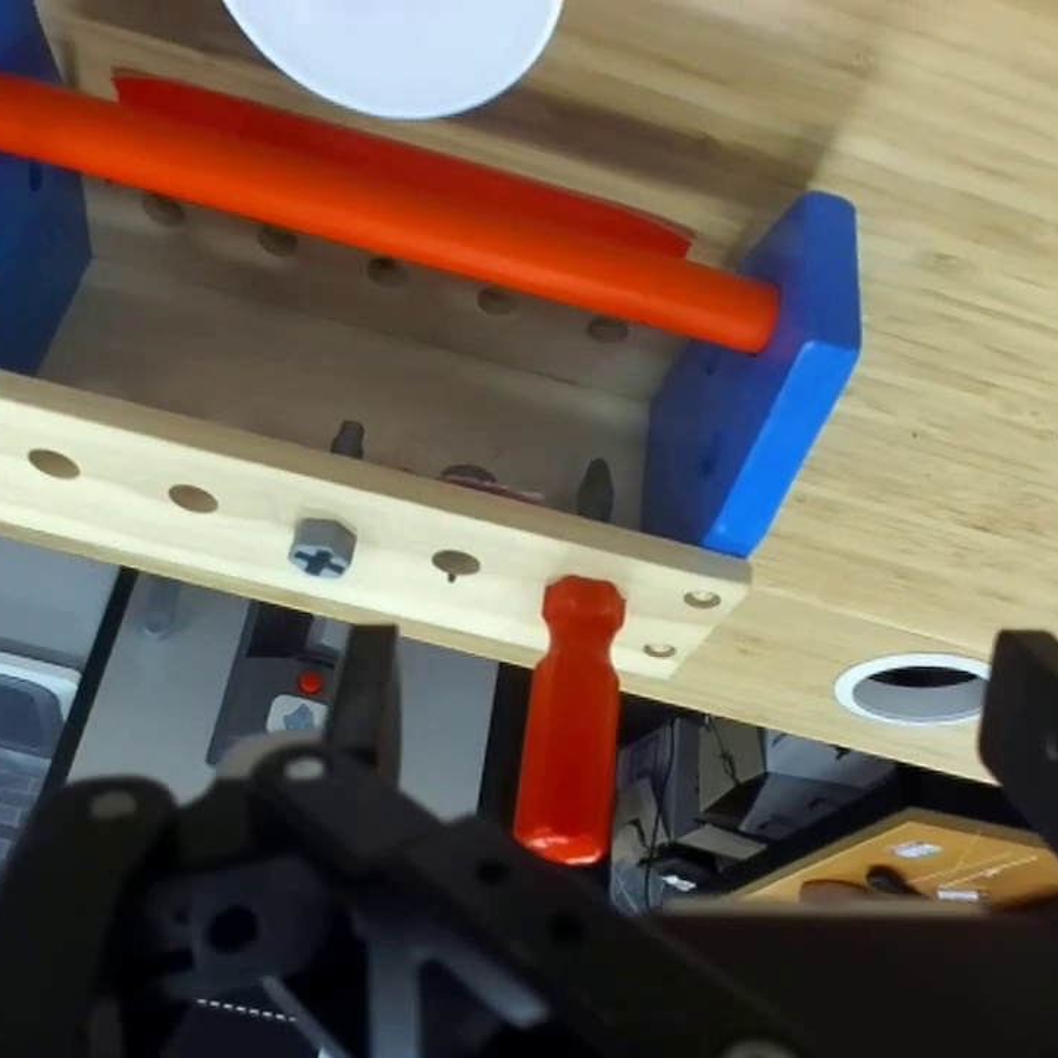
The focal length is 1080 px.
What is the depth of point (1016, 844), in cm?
113.8
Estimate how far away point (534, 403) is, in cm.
41.4
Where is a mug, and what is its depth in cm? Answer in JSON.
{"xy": [404, 46], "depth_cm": 23.0}
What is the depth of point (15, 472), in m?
0.328
